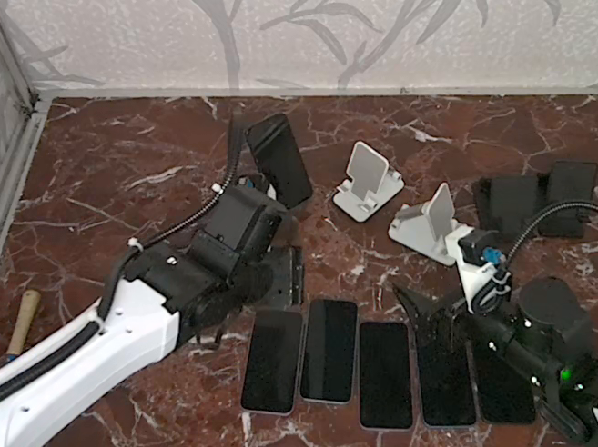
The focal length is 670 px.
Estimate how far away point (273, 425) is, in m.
0.867
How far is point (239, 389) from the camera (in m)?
0.894
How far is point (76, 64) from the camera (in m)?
1.238
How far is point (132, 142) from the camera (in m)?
1.181
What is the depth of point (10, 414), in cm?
44.8
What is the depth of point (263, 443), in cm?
85.3
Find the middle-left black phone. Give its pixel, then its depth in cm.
(272, 351), 95.4 cm
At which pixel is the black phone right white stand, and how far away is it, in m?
(502, 382), 0.733 m
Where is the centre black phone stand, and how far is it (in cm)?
(505, 203), 100.5 cm
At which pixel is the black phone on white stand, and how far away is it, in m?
(334, 315), 0.970 m
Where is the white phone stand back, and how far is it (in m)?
(370, 183), 1.036 m
